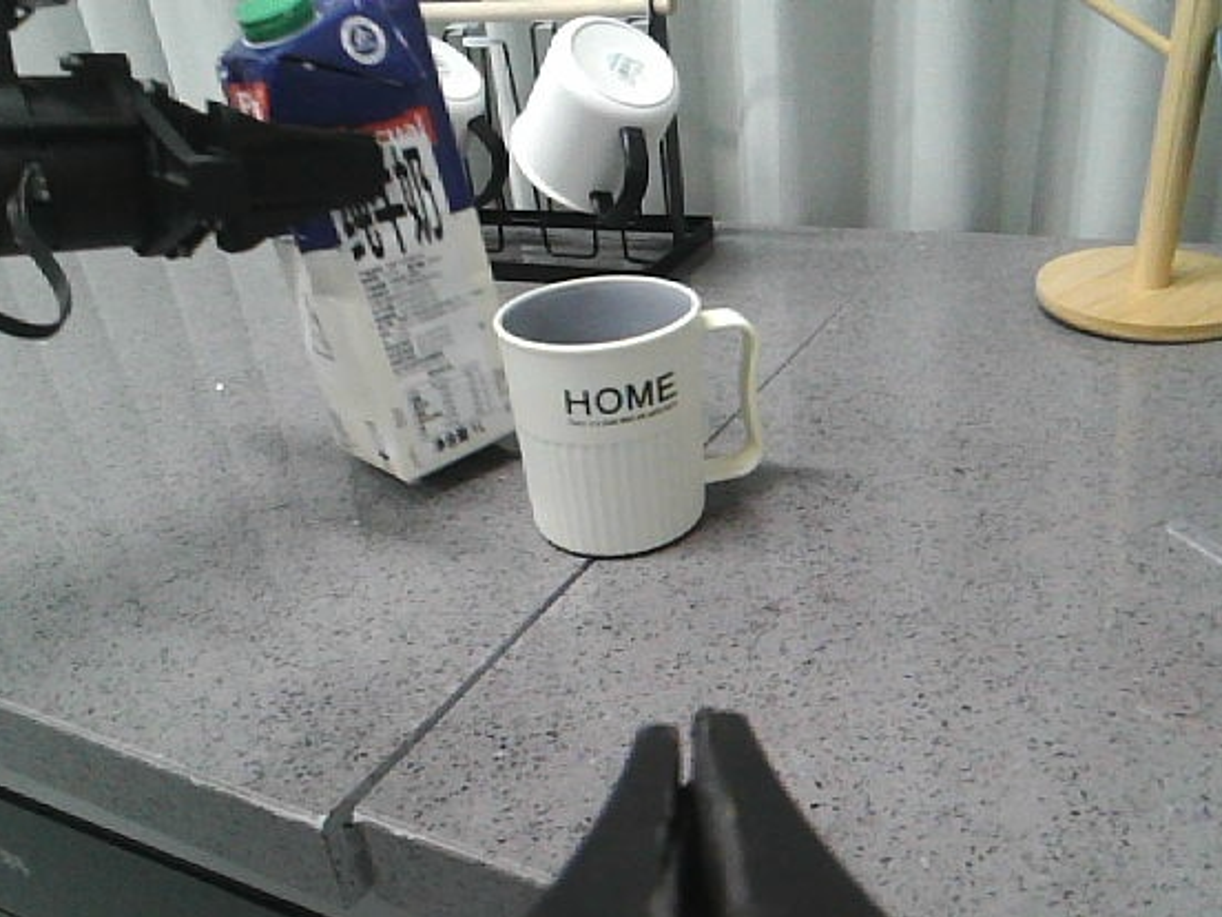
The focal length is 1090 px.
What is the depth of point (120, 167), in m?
0.388
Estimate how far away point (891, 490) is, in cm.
48.8
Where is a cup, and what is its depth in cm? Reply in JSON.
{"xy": [605, 353], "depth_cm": 40.2}
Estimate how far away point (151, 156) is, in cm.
39.0
